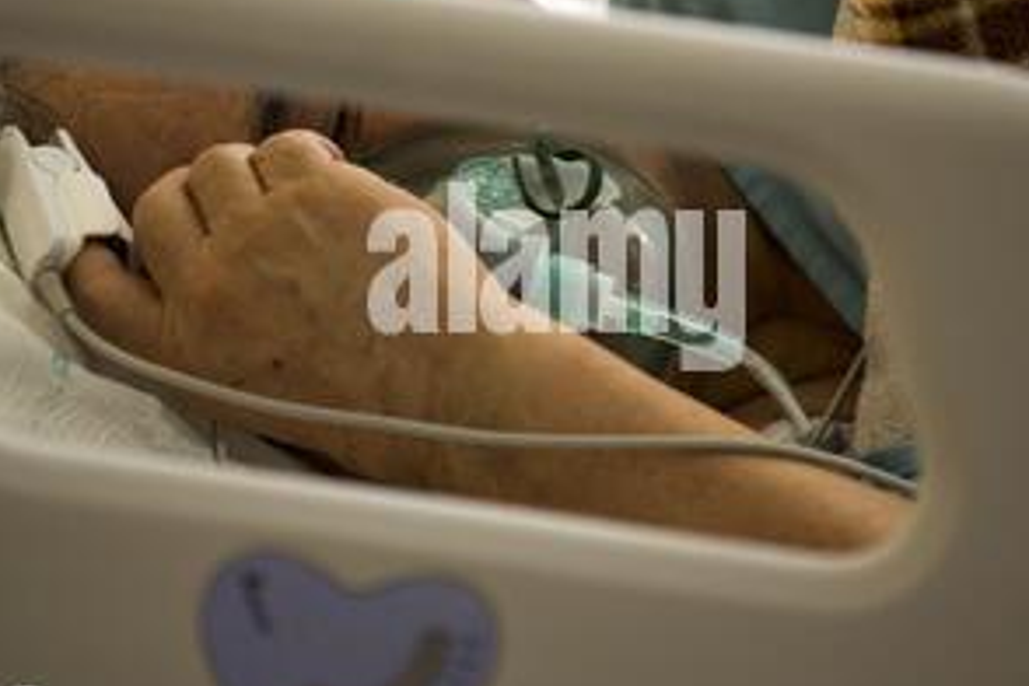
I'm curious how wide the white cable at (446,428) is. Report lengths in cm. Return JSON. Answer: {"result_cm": 0.4}
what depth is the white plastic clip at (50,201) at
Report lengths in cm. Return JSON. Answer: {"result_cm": 101.8}
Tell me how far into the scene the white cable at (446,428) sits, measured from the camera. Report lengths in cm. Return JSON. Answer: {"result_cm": 90.0}
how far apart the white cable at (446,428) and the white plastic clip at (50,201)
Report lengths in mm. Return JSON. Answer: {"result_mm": 197}
